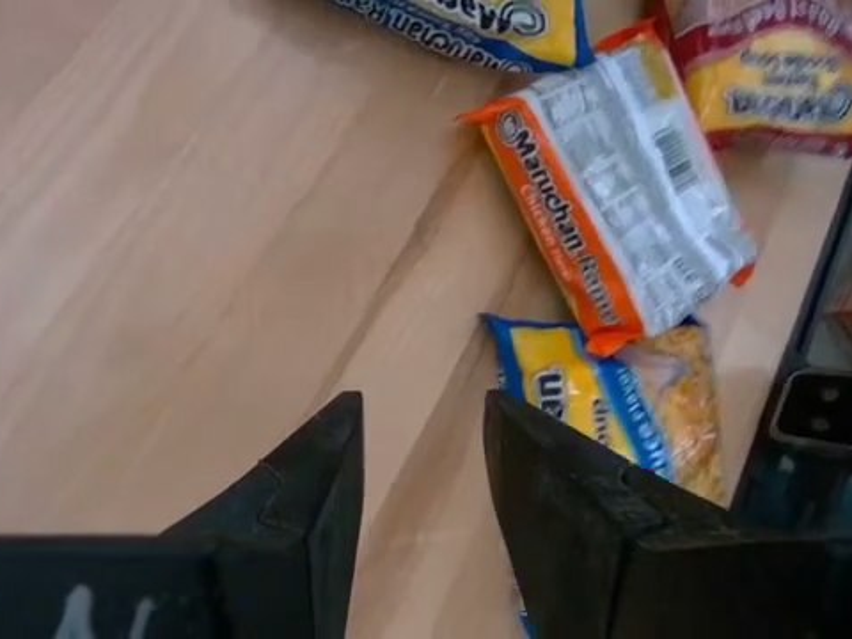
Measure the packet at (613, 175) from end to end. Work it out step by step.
Physical size ≈ 11.6 cm
Opposite edges: (560, 74), (687, 314)
Size in the image = sqrt((687 - 560)^2 + (314 - 74)^2) = 272 px
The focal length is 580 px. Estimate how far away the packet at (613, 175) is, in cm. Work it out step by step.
Distance = focal length * physical size / size in the image = 580 * 11.6 / 272 = 24.7 cm
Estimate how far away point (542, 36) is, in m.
0.235
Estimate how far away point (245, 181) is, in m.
0.219
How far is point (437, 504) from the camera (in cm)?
24.0
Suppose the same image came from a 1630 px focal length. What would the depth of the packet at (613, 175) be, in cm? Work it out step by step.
Distance = focal length * physical size / size in the image = 1630 * 11.6 / 272 = 69.5 cm
